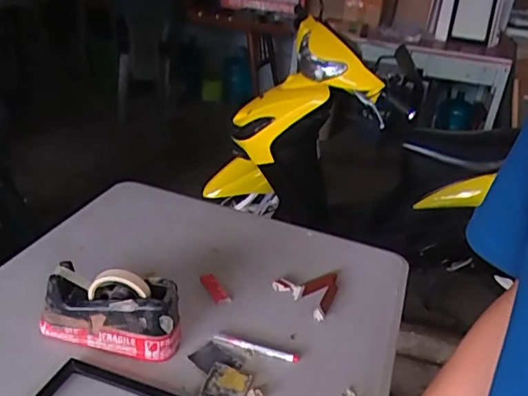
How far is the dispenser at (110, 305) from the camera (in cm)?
80.1
